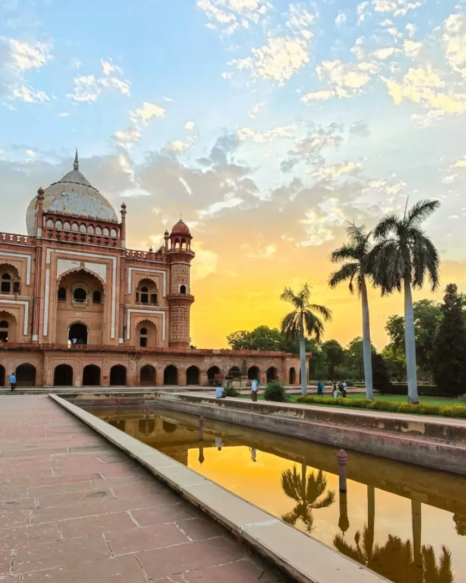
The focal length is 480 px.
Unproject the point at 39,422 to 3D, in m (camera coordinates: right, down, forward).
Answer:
(-4.62, 3.11, 11.71)

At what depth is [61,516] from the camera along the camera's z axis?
4458mm

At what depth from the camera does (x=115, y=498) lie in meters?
5.05

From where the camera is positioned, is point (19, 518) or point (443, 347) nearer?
point (19, 518)

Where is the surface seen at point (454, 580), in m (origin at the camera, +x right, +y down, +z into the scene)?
(2.09, 2.71, 4.70)

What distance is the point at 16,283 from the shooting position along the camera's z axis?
118 feet

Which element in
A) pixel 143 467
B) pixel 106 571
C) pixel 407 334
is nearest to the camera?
pixel 106 571

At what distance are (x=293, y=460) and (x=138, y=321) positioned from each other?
3000 cm

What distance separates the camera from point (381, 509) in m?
7.03

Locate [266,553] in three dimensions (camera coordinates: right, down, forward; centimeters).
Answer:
(22, 173, 331)

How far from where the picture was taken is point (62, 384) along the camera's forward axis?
34.9 m

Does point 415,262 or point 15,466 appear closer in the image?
point 15,466

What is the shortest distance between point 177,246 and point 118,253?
537 centimetres

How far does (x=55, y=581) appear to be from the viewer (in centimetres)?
316

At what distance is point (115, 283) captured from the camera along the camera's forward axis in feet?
126

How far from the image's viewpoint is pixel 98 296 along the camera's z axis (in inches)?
1537

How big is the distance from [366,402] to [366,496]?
11405 millimetres

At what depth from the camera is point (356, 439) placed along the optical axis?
1151cm

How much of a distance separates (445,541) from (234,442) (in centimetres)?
807

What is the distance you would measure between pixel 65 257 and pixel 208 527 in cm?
3554

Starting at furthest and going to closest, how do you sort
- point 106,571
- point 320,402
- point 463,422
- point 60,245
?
point 60,245 > point 320,402 > point 463,422 > point 106,571

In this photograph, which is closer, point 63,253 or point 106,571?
point 106,571

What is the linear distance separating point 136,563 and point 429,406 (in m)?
14.2
